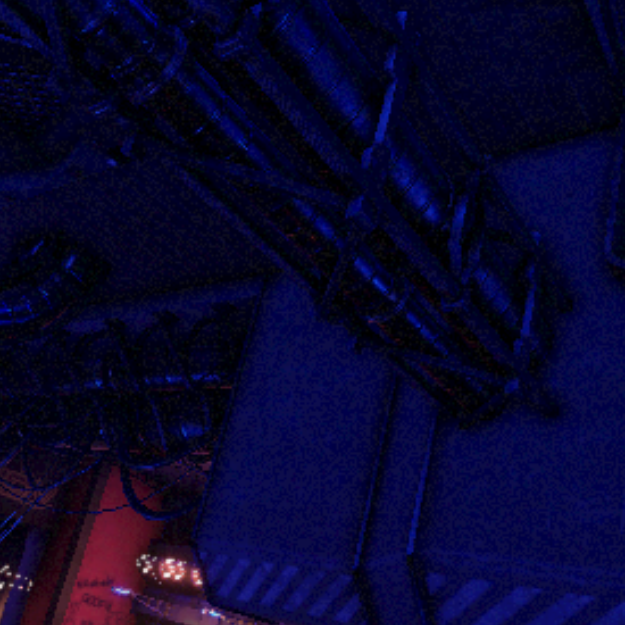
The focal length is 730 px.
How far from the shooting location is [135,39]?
12.3 feet

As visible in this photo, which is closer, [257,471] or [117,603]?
[257,471]

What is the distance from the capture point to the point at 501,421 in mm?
7013

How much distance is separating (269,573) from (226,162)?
22.5 ft

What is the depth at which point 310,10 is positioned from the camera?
14.1 ft

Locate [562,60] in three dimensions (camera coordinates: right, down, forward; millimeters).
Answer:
(2266, -2257, 7430)

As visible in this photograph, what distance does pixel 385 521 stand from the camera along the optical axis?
809 centimetres

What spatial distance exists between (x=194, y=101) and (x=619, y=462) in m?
4.55

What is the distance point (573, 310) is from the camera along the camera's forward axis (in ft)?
23.7

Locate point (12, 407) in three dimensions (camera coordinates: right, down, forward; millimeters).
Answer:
(-8170, 2636, 18853)

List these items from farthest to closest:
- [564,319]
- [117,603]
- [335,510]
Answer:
[117,603]
[335,510]
[564,319]

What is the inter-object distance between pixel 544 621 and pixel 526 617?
16cm

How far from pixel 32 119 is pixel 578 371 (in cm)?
670

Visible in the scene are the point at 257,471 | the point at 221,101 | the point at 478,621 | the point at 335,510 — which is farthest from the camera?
the point at 257,471

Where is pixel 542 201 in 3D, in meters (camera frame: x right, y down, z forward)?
(2.33, -1.08, 8.07)

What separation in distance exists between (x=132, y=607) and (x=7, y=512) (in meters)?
6.89

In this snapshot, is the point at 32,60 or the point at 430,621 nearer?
the point at 430,621

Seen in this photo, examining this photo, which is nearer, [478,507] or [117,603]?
[478,507]

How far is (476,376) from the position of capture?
6049mm

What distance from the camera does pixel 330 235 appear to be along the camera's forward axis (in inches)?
196

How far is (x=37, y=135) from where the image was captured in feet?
29.5

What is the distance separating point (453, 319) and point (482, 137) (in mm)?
2892

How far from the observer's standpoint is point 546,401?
6.53m
